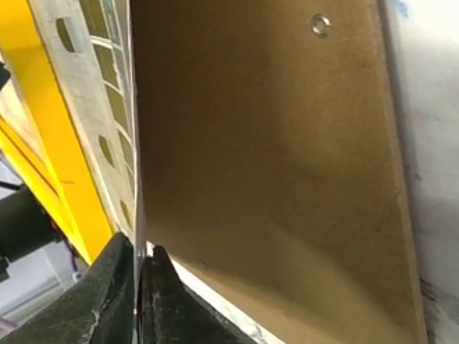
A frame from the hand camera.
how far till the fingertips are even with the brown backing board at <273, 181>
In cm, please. Around 1.7 cm
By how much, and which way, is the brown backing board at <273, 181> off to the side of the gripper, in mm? Right: 37 mm
